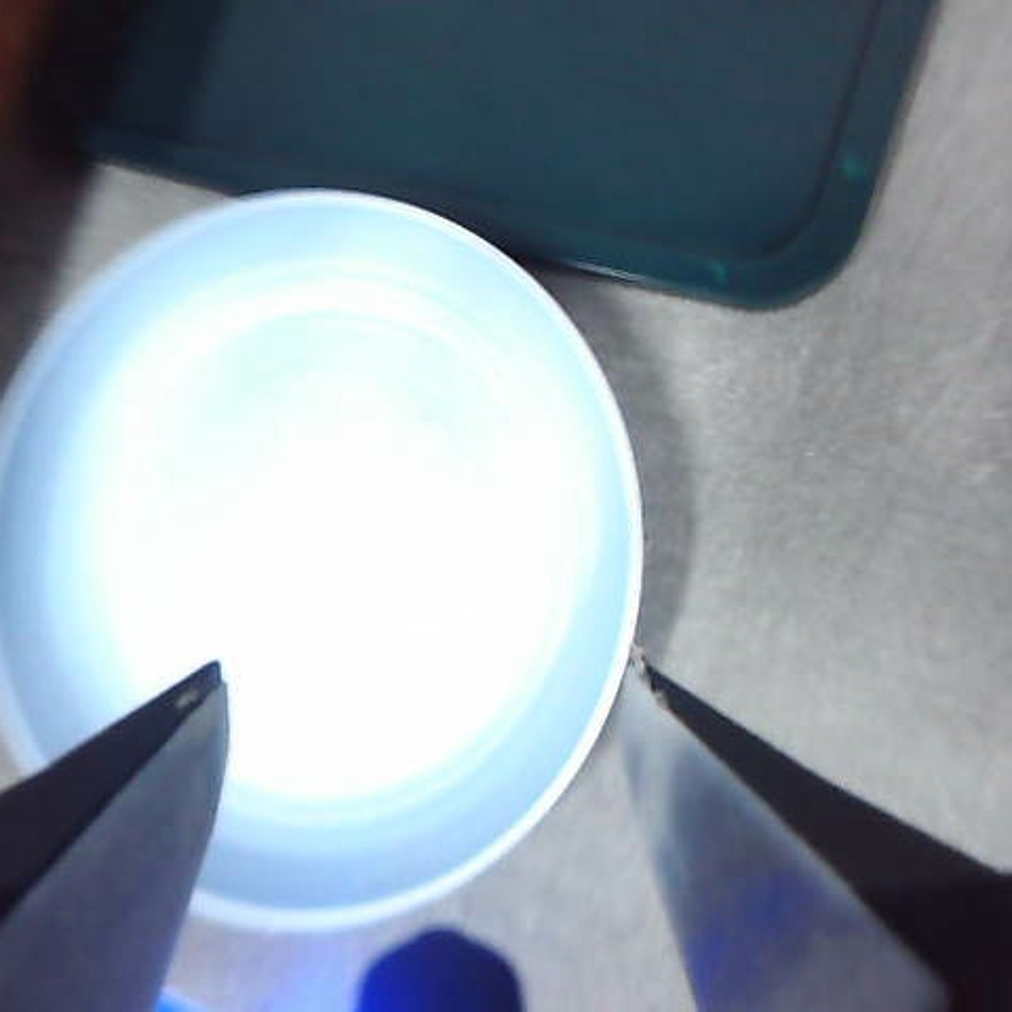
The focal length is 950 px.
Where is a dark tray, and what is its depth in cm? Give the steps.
Location: (684, 146)
Endpoints: (98, 152), (884, 152)
Size in pixels = 884 - 98 = 786 px
Real size ≈ 23.8 cm
Distance from the camera = focal length × real size / size in pixels = 950 × 23.8 / 786 = 28.8 cm
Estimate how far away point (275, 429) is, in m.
0.293
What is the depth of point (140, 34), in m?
0.317
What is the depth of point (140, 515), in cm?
30.3
